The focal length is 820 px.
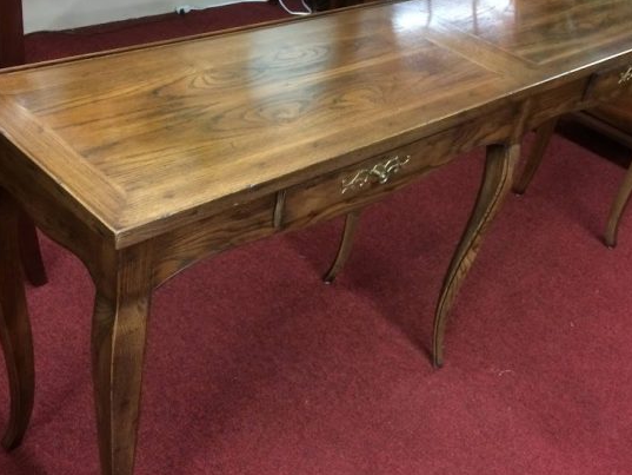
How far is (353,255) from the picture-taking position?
219cm

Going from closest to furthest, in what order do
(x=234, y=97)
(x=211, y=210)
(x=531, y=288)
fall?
(x=211, y=210) → (x=234, y=97) → (x=531, y=288)

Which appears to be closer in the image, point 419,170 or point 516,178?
point 419,170

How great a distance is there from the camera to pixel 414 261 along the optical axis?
2.21 metres

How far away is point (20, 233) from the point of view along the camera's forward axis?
1.76 meters

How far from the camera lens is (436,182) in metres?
2.57

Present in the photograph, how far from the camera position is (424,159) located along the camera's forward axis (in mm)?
1363

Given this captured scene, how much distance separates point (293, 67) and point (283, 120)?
0.20 metres

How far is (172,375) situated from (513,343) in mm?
833

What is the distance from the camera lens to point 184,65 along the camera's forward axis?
1.31m

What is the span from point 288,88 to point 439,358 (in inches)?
32.8

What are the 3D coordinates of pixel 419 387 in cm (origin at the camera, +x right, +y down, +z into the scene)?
(23, 33, 182)

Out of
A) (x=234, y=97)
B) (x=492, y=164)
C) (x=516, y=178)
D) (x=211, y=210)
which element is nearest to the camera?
(x=211, y=210)

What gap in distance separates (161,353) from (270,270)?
0.40 m

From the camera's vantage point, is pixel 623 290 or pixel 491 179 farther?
pixel 623 290

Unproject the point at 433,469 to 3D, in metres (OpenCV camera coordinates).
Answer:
(0.24, 0.47, 1.64)

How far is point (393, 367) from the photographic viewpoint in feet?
6.11

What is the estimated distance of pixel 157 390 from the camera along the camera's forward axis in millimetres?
1686

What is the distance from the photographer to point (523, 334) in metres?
2.04

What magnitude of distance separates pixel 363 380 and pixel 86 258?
3.05 ft

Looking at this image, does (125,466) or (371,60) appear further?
(371,60)

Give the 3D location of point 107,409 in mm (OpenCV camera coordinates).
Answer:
(-277, 229, 1088)

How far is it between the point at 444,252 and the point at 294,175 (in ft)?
4.06
